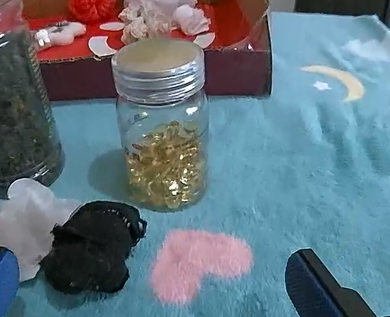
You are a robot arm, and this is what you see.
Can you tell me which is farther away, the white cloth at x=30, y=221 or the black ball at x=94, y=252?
white cloth
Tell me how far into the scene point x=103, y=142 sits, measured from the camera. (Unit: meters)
0.225
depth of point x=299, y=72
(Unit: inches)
11.8
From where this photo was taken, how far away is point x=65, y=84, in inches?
9.9
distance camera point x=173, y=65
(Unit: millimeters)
137
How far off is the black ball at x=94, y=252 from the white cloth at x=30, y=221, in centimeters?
4.5
